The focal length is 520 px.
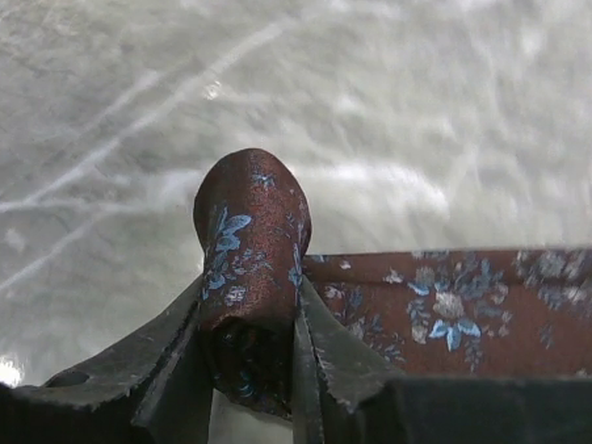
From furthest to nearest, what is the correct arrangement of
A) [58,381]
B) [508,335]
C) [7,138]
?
[7,138] > [508,335] > [58,381]

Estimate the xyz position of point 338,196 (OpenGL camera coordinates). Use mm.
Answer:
(14, 9, -175)

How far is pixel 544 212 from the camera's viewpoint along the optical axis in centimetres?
17.5

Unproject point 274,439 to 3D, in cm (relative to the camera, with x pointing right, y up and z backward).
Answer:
(-0.6, -6.3, -14.9)

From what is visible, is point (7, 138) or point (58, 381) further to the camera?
point (7, 138)

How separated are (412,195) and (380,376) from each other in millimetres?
106

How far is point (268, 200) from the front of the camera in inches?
4.76

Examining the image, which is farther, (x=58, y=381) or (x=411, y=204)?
(x=411, y=204)

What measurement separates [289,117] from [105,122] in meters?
0.07

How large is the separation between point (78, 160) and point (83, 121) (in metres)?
0.02

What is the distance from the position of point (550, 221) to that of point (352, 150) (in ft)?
0.23

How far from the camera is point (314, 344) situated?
93mm

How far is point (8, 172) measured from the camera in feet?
0.57

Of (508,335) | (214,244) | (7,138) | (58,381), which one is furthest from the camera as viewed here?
(7,138)

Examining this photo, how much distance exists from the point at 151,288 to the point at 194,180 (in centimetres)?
3.9

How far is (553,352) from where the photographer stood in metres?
0.15

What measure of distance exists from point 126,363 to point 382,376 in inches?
1.60

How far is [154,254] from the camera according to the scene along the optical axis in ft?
0.55

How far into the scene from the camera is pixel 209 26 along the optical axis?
0.20 metres

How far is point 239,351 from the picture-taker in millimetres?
112

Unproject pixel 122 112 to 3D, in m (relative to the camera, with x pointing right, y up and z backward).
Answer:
(-0.063, 0.040, -0.183)

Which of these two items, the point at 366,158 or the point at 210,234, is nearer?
the point at 210,234

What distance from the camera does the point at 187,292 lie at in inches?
4.98
